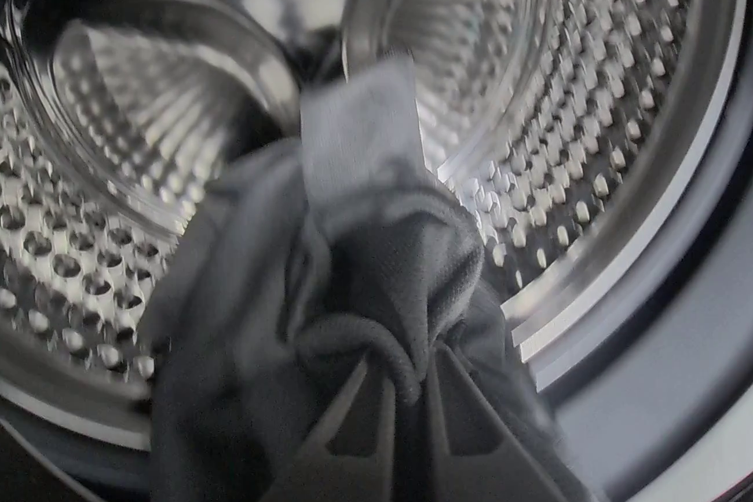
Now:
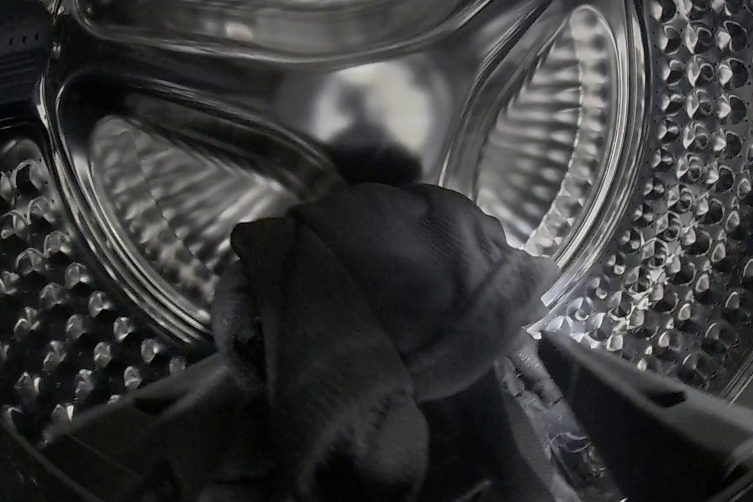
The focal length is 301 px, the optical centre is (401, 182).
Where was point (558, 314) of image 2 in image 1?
[478, 173]
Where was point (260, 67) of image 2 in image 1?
out of view
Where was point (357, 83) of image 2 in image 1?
out of view
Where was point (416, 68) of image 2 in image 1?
out of view
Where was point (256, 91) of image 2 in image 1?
out of view
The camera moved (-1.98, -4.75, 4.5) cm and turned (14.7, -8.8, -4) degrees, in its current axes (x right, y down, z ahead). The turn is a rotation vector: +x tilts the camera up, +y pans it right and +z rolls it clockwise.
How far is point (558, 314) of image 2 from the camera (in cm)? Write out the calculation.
In image 1: (478, 173)
Lens distortion: too large to triangulate
Depth by eye ≈ 25.2 cm
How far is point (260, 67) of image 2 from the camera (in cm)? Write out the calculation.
In image 1: out of view, so can't triangulate
Depth by eye ≈ 15.3 cm
